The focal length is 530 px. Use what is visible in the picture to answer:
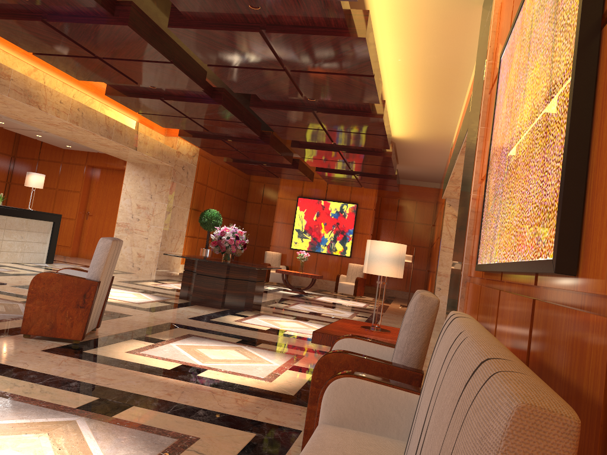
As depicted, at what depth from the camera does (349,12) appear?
17.2ft

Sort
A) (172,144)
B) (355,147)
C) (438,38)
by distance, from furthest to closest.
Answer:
(172,144) → (355,147) → (438,38)

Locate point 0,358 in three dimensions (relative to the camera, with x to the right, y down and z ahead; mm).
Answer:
(-2222, 1116, 3849)

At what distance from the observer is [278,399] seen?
12.6ft

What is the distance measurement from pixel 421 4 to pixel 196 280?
5299mm

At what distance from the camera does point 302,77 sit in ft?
21.9

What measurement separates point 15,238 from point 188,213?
14.6ft

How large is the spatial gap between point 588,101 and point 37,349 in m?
4.33

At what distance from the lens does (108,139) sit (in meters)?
10.4

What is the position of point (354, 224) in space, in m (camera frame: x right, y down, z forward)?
(1.63, 0.58, 16.68)

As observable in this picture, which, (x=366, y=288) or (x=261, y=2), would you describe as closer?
(x=261, y=2)

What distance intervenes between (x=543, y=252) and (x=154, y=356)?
3.80 m

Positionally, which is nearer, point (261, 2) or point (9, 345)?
point (9, 345)

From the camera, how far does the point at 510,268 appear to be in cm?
213

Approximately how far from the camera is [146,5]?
23.9 ft

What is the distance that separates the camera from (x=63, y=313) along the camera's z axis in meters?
4.61

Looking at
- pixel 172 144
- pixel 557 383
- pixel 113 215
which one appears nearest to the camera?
pixel 557 383

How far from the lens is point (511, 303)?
2.34 meters

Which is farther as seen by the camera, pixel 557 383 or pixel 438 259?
pixel 438 259

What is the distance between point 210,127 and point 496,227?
27.7ft

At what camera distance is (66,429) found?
273cm

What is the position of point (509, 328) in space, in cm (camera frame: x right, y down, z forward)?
(91, 54, 232)

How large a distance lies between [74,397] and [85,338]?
179cm
